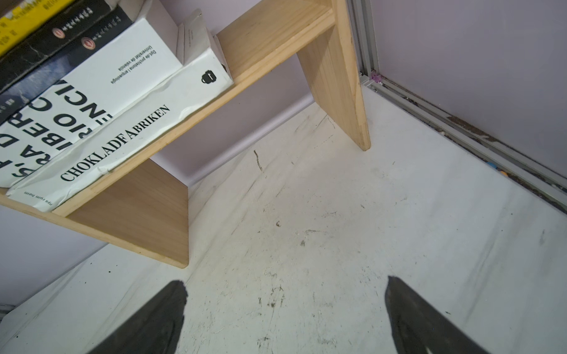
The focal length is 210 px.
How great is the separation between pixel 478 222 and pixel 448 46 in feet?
0.775

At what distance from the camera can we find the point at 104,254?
0.531 m

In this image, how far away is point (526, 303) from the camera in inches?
7.65

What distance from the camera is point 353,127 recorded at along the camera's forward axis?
338 mm

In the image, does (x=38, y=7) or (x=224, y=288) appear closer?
(x=38, y=7)

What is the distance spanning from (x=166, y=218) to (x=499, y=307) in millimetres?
472

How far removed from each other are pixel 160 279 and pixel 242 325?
0.211 m

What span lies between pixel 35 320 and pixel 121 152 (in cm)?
62.4

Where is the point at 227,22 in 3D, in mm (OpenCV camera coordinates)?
(-98, -255, 359)

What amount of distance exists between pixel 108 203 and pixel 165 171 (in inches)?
6.96

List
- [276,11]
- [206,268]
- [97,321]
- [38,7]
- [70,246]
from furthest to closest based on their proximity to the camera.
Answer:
[70,246]
[97,321]
[206,268]
[276,11]
[38,7]

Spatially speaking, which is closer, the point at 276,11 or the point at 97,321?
the point at 276,11

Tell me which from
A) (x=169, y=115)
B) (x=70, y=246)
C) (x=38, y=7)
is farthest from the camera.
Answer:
(x=70, y=246)

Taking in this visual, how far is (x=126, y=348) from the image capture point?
0.062 meters

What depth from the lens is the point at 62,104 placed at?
0.181 meters

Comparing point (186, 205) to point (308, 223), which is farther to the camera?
point (186, 205)

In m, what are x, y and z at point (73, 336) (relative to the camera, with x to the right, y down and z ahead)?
(-0.421, 0.299, 0.424)

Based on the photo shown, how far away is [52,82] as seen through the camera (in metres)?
0.169

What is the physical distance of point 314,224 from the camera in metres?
0.326

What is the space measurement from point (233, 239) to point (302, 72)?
1.193 ft

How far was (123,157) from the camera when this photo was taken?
0.220 metres

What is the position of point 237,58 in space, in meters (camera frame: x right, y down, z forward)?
(-0.054, -0.130, 0.241)

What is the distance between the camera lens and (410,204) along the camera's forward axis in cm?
28.1
